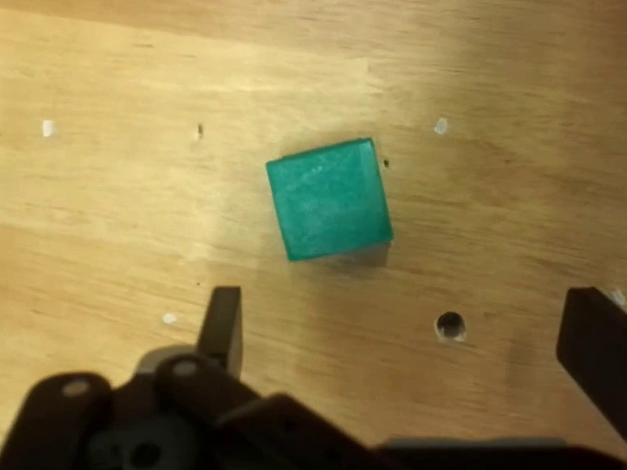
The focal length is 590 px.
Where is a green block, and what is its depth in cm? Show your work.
Location: (325, 180)
Edge pixels: (276, 212), (382, 188)
Apparent span = √((382 - 276)² + (212 - 188)²) = 109 px
Real span ≈ 3.4 cm
Depth = focal length × real span / apparent span = 590 × 3.4 / 109 = 18.4 cm
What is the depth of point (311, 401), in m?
0.220
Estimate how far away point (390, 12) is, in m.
0.196
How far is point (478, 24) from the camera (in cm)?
19.3
